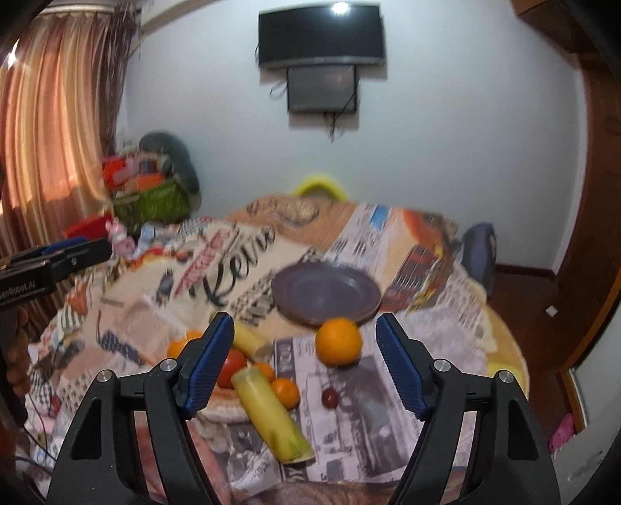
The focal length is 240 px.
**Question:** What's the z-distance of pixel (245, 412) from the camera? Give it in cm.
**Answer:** 21.2 cm

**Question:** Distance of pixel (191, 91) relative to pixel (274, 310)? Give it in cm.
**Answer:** 169.3 cm

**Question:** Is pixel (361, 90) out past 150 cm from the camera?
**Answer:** no

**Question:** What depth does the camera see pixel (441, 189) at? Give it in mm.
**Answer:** 1253 mm

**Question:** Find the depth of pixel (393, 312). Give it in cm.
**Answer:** 37.2 cm

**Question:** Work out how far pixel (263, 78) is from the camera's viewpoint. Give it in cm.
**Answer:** 115.8 cm

